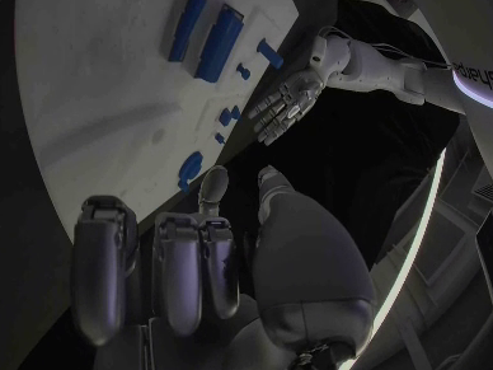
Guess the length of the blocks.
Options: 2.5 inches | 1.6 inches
2.5 inches

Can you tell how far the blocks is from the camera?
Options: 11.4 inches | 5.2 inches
5.2 inches

